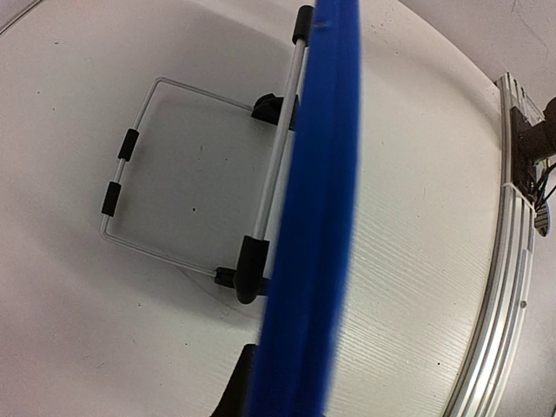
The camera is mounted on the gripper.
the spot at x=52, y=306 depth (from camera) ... 18.8cm
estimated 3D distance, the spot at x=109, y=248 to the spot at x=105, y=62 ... 19.8cm
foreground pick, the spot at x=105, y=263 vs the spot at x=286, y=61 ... the spot at x=105, y=263
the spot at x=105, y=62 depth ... 25.9cm
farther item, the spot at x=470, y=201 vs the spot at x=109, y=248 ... the spot at x=470, y=201
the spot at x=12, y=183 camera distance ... 20.2cm
